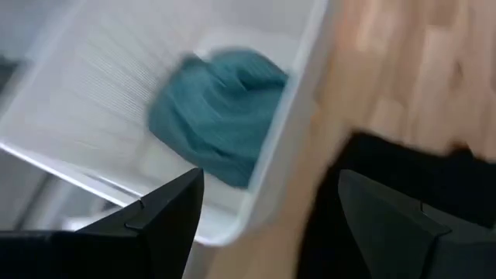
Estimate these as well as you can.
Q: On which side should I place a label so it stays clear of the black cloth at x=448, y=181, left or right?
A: Left.
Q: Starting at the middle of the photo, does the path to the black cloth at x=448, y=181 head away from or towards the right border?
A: Towards.
